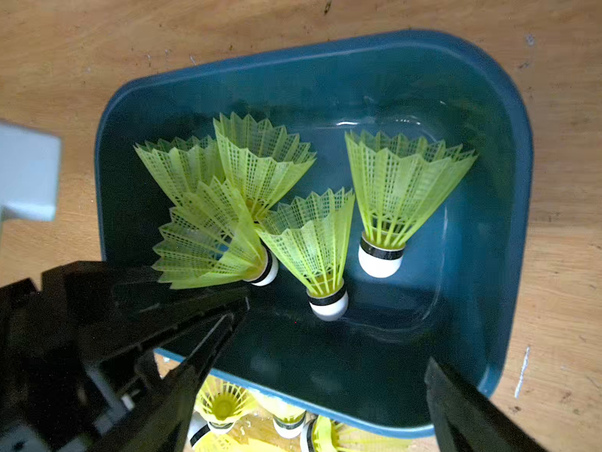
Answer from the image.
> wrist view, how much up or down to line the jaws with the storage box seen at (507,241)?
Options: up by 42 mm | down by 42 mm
up by 42 mm
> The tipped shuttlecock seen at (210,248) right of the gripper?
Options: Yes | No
No
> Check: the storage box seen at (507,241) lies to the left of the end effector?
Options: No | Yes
No
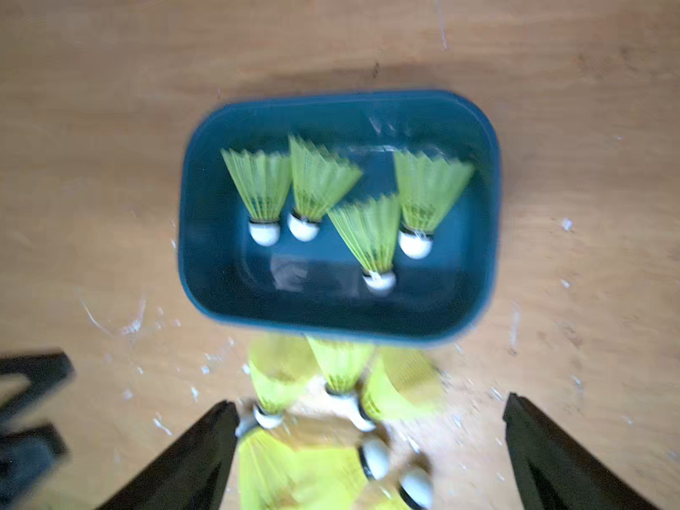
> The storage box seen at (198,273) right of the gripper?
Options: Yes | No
No
